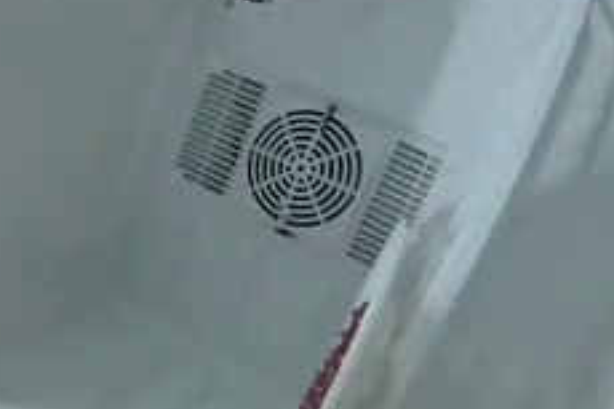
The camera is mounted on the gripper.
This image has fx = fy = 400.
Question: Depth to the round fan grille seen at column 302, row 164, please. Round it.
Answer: Around 27 cm.

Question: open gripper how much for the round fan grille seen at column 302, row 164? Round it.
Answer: Around 8 cm.

